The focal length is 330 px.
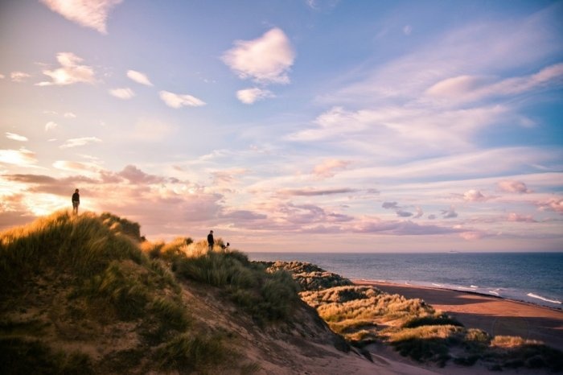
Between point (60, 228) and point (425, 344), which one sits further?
point (425, 344)

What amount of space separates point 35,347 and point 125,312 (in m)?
1.77

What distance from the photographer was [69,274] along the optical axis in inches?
296

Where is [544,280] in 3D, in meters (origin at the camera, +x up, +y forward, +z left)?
(-20.83, 75.00, -59.06)

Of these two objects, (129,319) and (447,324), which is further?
(447,324)

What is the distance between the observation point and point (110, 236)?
9203 millimetres

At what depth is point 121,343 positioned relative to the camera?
6.60 m

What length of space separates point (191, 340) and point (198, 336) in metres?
0.35

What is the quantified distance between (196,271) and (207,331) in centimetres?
403

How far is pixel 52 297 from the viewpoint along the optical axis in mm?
6922

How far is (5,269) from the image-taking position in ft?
23.1

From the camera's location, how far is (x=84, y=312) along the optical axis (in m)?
6.83

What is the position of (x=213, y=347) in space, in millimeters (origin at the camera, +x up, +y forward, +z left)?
(-3621, 7586, 1541)

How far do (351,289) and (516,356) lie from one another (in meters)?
20.7

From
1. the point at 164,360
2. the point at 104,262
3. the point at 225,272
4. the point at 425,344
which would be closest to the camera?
the point at 164,360

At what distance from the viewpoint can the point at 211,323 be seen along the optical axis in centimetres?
935

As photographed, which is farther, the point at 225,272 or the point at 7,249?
the point at 225,272

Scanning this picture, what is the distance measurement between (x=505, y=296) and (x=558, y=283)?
28991 mm

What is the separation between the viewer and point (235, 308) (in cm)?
1150

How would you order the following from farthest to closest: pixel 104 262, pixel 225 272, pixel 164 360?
pixel 225 272 → pixel 104 262 → pixel 164 360

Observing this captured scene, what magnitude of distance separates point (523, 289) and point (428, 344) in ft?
186

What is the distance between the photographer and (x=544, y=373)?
52.1 ft

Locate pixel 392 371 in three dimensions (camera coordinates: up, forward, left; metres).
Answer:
(-6.77, 12.32, -4.07)
